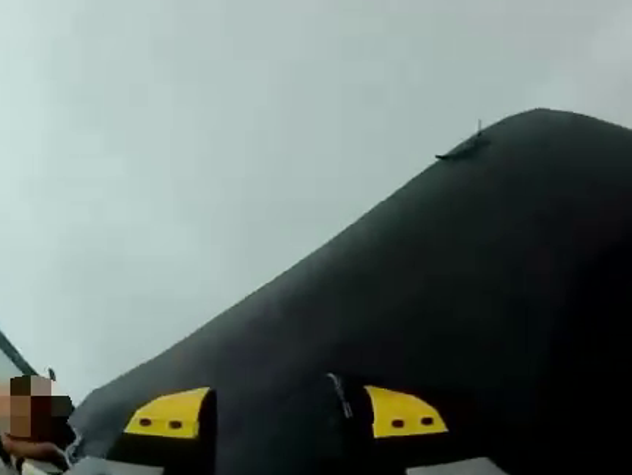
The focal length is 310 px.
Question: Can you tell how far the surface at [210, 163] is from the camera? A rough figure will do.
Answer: 30cm

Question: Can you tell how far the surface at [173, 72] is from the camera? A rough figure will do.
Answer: 26cm

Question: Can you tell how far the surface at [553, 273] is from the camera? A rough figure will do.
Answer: 10cm

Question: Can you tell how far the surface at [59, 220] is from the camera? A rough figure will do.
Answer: 36cm

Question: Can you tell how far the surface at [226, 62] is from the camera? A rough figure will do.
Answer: 25cm

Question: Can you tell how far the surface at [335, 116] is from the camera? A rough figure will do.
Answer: 26cm

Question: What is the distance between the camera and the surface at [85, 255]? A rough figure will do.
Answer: 39cm

